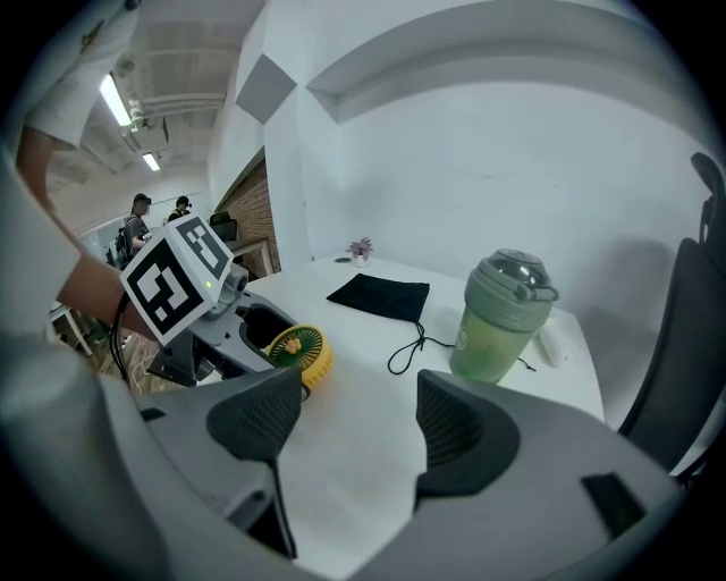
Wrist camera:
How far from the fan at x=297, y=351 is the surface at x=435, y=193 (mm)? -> About 545 mm apart.
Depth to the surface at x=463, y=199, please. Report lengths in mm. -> I'd estimate 419 mm.
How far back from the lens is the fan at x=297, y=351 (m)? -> It's roughly 0.178 m from the lens.
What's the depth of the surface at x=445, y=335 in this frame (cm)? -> Approximately 26.1 cm.
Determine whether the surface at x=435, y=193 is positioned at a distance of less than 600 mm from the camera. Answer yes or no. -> yes
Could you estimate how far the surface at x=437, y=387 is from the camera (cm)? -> The depth is 7.0 cm.
